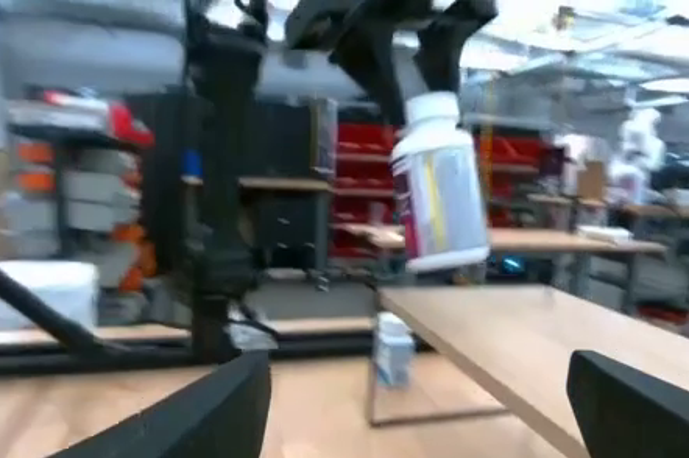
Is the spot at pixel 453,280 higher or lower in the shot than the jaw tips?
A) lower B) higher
B)
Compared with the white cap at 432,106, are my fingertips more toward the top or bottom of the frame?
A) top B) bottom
B)
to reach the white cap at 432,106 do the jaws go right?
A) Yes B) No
A)
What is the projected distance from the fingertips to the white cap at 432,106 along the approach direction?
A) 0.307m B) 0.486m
A)
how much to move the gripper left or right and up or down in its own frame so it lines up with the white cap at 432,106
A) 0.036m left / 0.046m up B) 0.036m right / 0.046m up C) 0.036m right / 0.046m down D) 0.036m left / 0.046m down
B)
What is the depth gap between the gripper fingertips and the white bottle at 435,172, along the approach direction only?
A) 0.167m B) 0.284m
B)
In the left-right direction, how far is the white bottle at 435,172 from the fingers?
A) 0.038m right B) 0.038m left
A)
